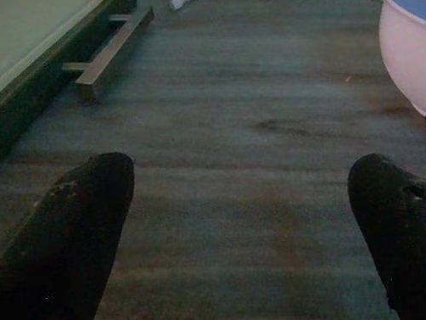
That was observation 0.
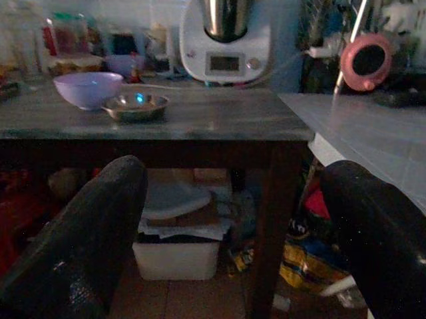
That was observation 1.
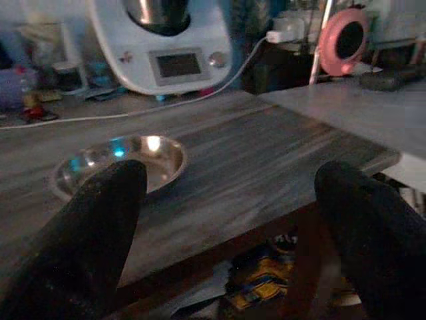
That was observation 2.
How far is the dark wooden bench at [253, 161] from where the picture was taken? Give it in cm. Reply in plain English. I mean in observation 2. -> From where the picture was taken, the dark wooden bench at [253, 161] is about 35.0 centimeters away.
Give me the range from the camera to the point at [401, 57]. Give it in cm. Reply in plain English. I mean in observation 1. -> The depth of the point at [401, 57] is 73.9 centimeters.
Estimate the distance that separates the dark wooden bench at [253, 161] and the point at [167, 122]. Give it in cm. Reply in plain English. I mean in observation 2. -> A straight line from the dark wooden bench at [253, 161] to the point at [167, 122] would be 18.7 centimeters long.
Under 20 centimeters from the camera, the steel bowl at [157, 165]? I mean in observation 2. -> no
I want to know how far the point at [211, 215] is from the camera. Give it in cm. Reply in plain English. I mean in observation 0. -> The point at [211, 215] is at a depth of 14.4 centimeters.
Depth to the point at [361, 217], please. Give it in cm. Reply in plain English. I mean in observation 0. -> The distance from the camera to the point at [361, 217] is 9.1 centimeters.
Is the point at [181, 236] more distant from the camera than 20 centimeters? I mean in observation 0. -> no
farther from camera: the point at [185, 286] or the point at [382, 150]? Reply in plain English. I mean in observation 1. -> Of the point at [185, 286] and the point at [382, 150], the more distant from the viewpoint is the point at [185, 286].
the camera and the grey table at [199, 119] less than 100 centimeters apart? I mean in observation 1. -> yes
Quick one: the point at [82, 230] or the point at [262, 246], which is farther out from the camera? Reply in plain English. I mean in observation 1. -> Of the point at [262, 246] and the point at [82, 230], the more distant from the viewpoint is the point at [262, 246].
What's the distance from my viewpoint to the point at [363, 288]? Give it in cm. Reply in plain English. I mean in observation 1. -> From where the picture was taken, the point at [363, 288] is about 7.6 centimeters away.
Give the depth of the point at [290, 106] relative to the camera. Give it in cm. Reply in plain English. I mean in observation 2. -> The distance between the lens and the point at [290, 106] is 52.7 centimeters.
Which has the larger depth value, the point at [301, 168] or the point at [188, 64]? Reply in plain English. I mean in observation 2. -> Of the point at [301, 168] and the point at [188, 64], the more remote from the camera is the point at [188, 64].
